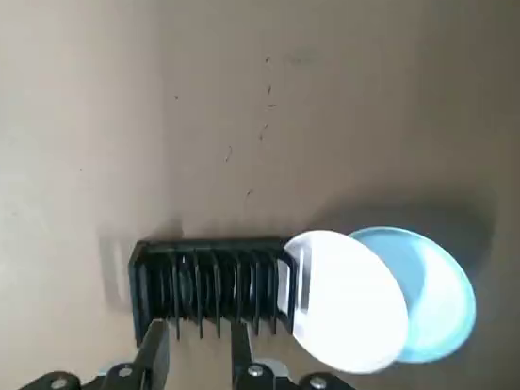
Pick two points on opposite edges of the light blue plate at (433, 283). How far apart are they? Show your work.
Actual size: about 16.8 cm
Opposite edges: (398, 228), (447, 355)
Size in the image = sqrt((447 - 398)^2 + (355 - 228)^2) = 136 px
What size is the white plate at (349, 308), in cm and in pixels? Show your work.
Actual size: about 18.0 cm
Opposite edges: (341, 233), (355, 372)
Size in the image = sqrt((355 - 341)^2 + (372 - 233)^2) = 140 px
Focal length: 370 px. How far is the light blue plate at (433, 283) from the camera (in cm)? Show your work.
Distance from the camera = focal length * actual size / size in the image = 370 * 16.8 / 136 = 45.7 cm
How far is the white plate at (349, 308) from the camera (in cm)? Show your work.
Distance from the camera = focal length * actual size / size in the image = 370 * 18.0 / 140 = 47.6 cm
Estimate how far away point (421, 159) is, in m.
0.50
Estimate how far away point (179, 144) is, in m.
0.48
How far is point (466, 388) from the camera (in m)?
0.61
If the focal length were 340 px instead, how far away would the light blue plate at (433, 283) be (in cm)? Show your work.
Distance from the camera = focal length * actual size / size in the image = 340 * 16.8 / 136 = 42.0 cm
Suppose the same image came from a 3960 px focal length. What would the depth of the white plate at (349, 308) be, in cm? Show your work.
Distance from the camera = focal length * actual size / size in the image = 3960 * 18.0 / 140 = 509.1 cm
